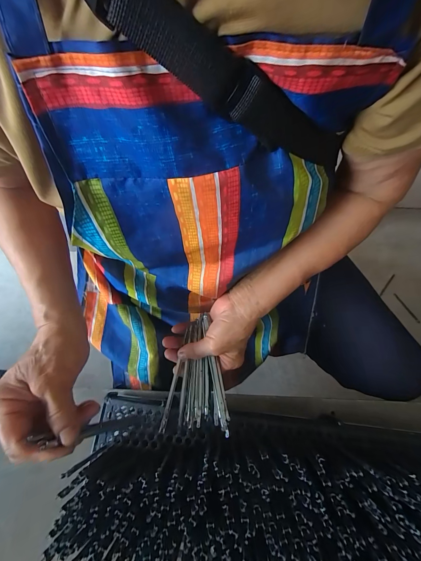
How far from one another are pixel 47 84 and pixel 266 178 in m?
0.15

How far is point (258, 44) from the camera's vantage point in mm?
133

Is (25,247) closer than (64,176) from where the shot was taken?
No

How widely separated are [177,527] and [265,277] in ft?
0.84

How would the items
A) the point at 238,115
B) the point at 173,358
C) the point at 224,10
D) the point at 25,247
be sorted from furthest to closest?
the point at 173,358 > the point at 25,247 > the point at 238,115 > the point at 224,10

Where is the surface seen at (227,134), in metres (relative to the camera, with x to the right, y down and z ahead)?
(0.012, -0.099, 0.170)

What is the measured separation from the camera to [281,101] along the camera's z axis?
15.9 centimetres

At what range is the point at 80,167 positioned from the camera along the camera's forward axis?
170mm

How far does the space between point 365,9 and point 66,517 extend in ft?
1.35

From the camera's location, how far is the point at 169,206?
196mm

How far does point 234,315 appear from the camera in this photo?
0.982 ft

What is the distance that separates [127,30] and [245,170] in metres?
0.10

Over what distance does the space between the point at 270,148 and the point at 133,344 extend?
35.5 cm

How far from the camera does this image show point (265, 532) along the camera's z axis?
21.4 cm

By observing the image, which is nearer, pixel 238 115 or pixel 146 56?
pixel 146 56

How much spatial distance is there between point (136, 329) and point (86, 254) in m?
0.14

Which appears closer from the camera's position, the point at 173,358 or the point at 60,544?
the point at 60,544

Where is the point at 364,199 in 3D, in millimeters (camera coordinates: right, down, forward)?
(174, -91, 283)

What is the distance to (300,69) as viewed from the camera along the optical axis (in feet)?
0.46

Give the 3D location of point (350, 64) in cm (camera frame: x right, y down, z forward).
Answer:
(7.7, -11.8, 13.8)

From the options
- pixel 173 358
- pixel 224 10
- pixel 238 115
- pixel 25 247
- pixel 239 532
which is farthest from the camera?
pixel 173 358

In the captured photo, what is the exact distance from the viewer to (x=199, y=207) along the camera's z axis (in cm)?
19.7

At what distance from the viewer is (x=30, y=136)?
0.560 feet
